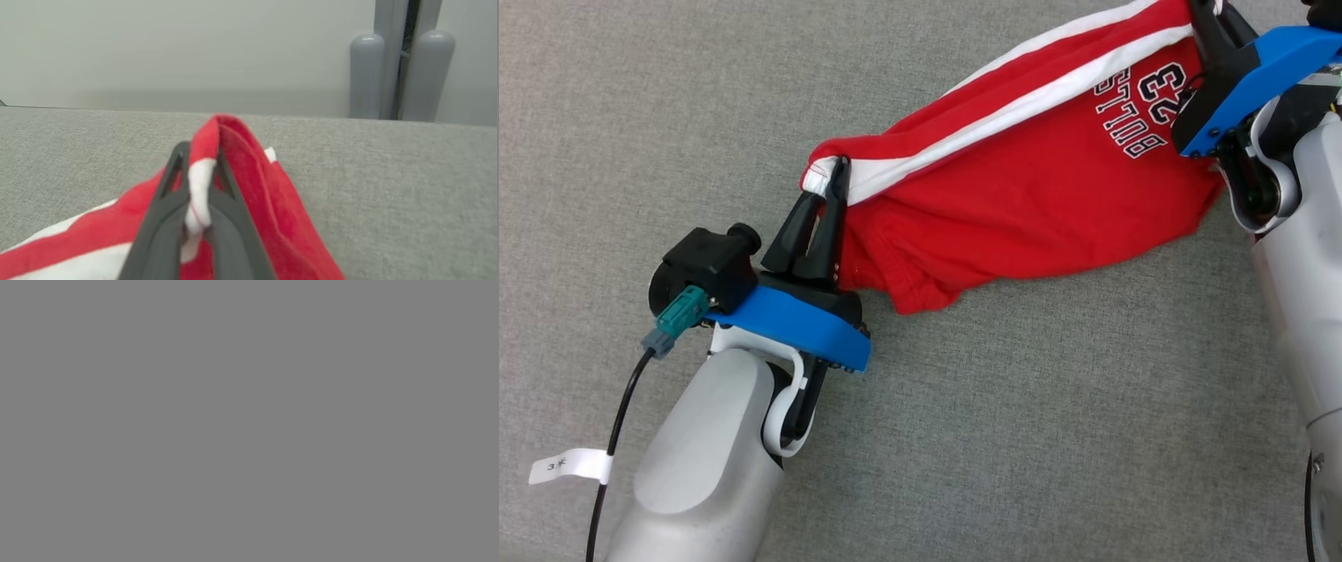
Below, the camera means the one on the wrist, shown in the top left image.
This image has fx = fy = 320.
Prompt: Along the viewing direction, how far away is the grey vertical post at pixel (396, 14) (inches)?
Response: Somewhere near 15.5 in.

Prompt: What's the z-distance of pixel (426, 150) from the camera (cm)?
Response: Depth: 17.4 cm.

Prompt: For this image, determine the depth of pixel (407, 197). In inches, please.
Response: 6.0 in from the camera.

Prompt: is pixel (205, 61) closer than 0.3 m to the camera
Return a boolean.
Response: false

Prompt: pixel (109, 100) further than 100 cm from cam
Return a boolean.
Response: false

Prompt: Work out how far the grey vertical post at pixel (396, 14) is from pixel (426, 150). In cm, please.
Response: It's about 27.9 cm.

